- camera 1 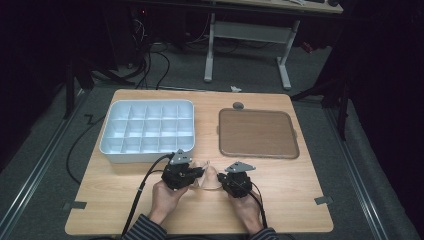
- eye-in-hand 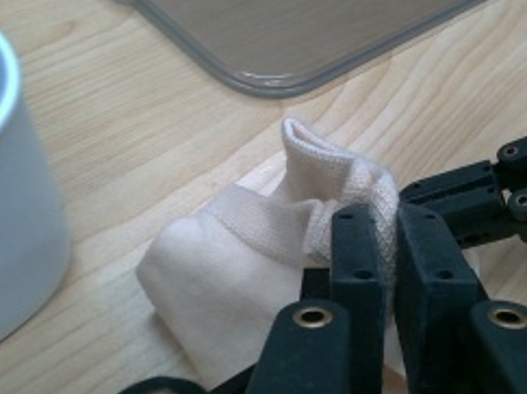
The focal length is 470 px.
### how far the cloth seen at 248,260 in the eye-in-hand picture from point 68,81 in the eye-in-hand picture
14.4 cm

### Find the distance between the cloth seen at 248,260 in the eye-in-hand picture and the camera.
13.5 cm

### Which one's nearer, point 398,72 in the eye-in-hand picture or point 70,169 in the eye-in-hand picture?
Point 70,169 in the eye-in-hand picture

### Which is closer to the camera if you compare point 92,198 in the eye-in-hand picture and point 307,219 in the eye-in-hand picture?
Point 307,219 in the eye-in-hand picture

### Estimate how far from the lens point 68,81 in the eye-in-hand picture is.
23.0 cm

